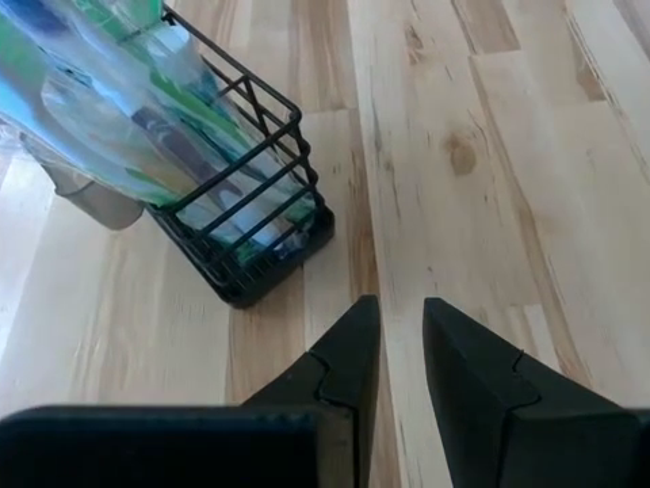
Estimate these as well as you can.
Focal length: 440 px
more remote of the spot at (271, 279) and the spot at (608, 56) = The spot at (608, 56).
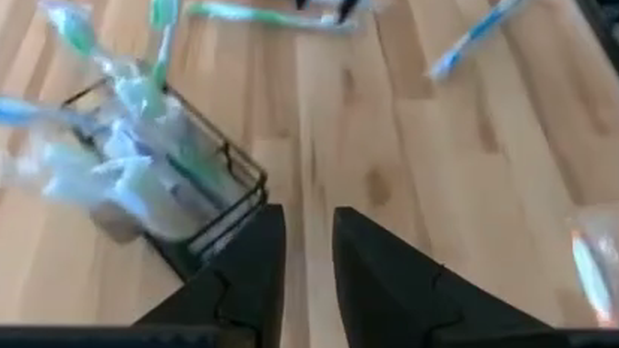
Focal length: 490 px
more remote of the spot at (507, 76) and the spot at (552, 303) = The spot at (507, 76).
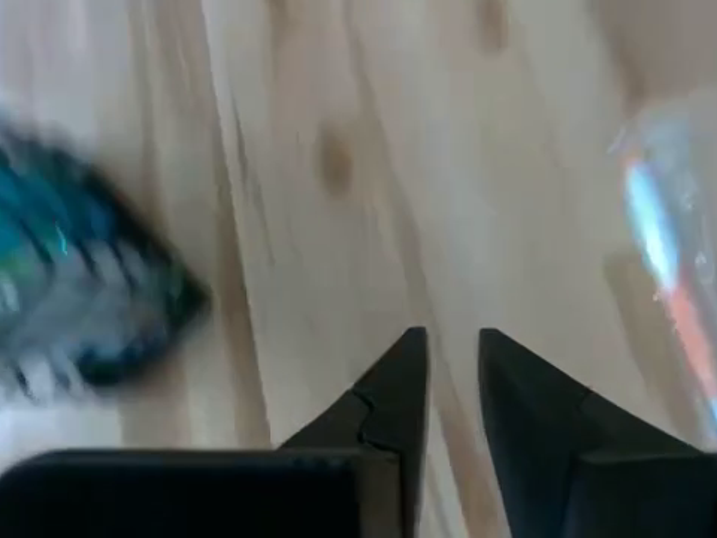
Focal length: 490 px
more remote of the spot at (652, 381) and the spot at (199, 45) = The spot at (199, 45).
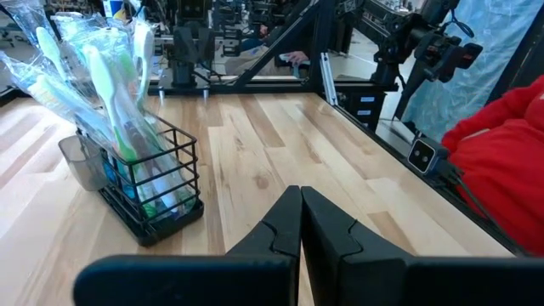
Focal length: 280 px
more remote of the spot at (141, 246) and the spot at (386, 60) = The spot at (386, 60).
